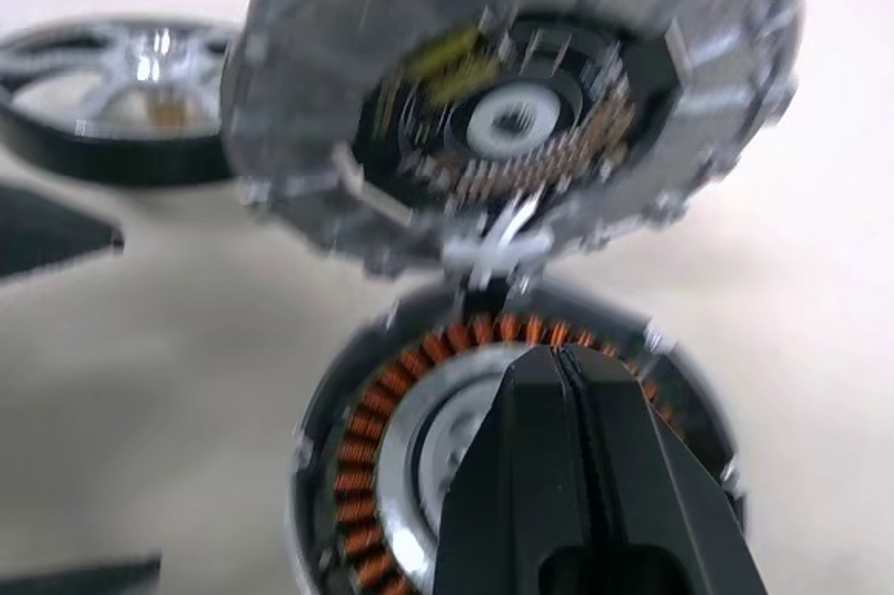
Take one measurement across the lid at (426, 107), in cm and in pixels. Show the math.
Physical size ~ 9.3 cm
Edges: (222, 107), (783, 107)
Size in the image = 783 - 222 = 561 px
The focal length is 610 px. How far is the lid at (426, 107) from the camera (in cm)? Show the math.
Depth = focal length * physical size / size in the image = 610 * 9.3 / 561 = 10.1 cm
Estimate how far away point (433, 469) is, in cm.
13.0
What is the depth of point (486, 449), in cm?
7.1
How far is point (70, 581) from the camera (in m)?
0.090
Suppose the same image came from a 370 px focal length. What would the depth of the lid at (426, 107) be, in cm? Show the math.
Depth = focal length * physical size / size in the image = 370 * 9.3 / 561 = 6.1 cm
